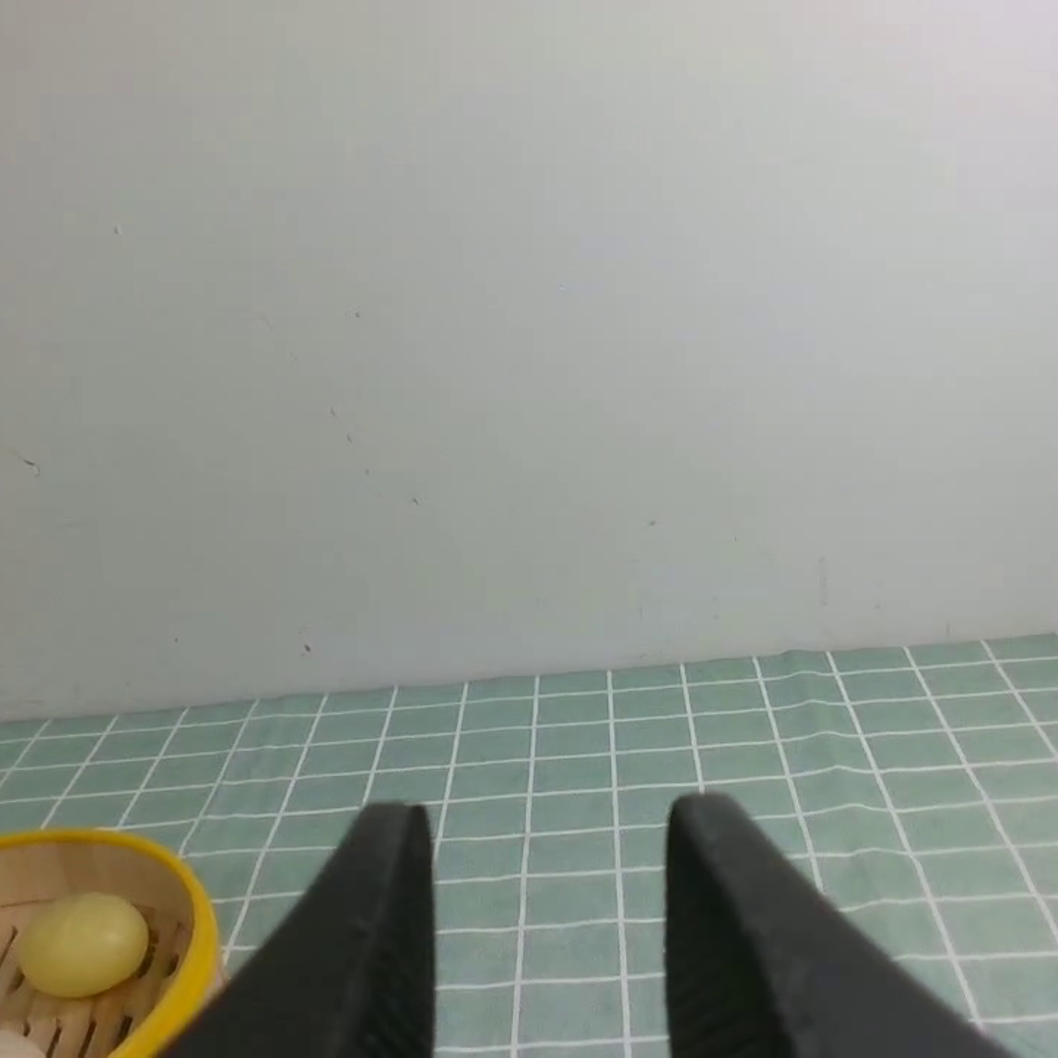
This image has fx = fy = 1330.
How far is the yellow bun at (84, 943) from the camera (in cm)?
54.6
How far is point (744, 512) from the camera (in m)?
0.822
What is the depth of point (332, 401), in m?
0.805
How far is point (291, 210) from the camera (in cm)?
75.9
